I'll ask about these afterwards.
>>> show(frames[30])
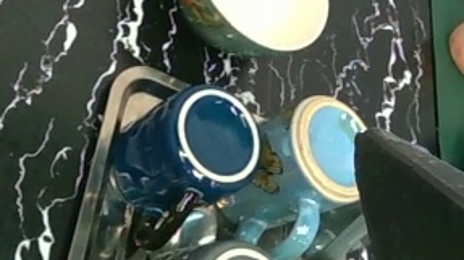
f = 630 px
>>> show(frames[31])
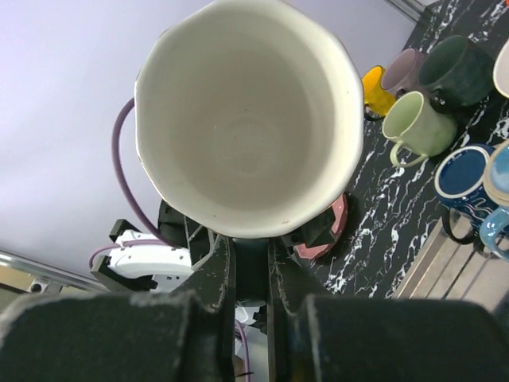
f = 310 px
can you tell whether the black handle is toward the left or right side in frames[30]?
left
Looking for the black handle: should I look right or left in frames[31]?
right
